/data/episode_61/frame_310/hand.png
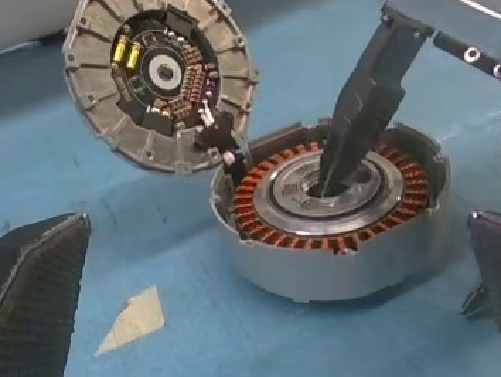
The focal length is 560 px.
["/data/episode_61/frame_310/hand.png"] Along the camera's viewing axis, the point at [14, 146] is 15 in out.
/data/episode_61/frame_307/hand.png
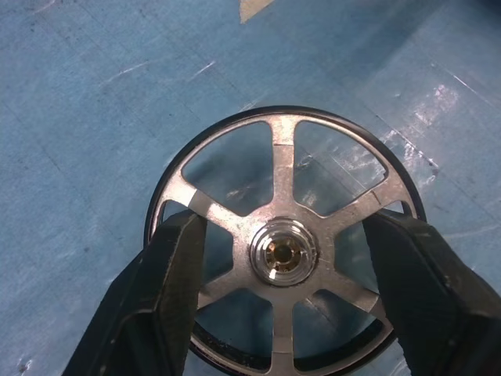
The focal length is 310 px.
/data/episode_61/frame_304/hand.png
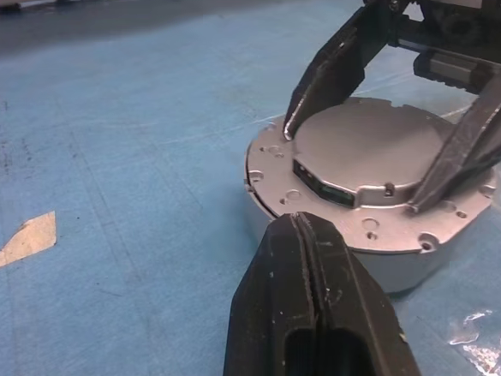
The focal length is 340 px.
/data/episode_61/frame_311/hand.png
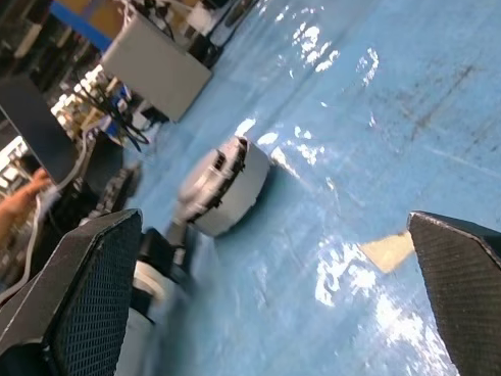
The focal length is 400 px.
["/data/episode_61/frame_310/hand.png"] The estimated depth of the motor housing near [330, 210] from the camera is 8 in.
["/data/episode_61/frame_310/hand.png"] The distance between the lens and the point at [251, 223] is 9 in.
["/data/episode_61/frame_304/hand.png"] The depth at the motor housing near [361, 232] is 4 in.
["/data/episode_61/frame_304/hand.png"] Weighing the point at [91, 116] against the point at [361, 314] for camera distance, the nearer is the point at [361, 314].
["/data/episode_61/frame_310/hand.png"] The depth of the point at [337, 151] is 9 in.
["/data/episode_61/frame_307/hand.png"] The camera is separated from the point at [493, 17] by 6 in.
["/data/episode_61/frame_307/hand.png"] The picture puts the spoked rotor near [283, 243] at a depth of 3 in.
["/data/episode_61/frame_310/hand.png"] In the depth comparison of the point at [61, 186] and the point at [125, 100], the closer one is the point at [125, 100].
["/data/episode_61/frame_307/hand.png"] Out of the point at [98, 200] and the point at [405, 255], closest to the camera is the point at [405, 255].
